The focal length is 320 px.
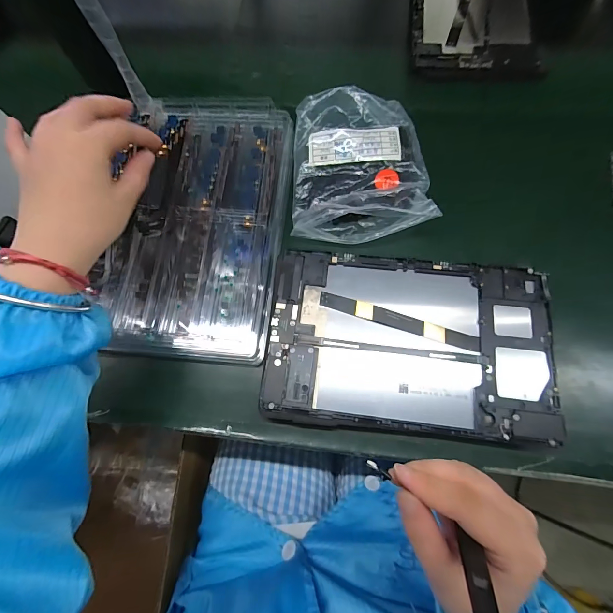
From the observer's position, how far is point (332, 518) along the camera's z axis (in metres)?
0.386

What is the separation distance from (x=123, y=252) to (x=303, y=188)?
0.192m

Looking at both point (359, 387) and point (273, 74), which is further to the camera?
point (273, 74)

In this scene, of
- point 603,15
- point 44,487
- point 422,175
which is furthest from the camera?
point 603,15

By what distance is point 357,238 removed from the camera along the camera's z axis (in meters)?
0.335

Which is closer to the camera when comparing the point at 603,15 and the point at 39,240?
the point at 39,240

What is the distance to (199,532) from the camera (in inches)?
17.10

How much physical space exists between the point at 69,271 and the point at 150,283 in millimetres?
89

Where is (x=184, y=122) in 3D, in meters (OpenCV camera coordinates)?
(-0.131, -0.198, 0.347)

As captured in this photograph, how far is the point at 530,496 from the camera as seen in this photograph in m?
0.991

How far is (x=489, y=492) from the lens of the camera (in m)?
0.179

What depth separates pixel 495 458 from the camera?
0.268 metres

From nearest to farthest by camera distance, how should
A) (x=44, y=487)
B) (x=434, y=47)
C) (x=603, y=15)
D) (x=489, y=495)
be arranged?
(x=489, y=495), (x=44, y=487), (x=434, y=47), (x=603, y=15)

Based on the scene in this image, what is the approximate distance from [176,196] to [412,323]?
0.849ft

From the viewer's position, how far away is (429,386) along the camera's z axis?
269 millimetres

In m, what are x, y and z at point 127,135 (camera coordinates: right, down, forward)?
(-0.127, -0.121, 0.230)

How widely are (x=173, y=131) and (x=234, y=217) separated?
0.400 feet

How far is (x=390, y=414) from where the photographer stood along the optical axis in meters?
0.264

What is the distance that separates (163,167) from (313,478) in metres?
0.423

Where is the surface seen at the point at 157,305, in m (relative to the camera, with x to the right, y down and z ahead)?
(-0.134, -0.001, 0.291)

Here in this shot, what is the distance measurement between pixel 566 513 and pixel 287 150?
1.220m

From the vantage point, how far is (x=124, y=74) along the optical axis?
33.7 centimetres

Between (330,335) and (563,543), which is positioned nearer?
(330,335)
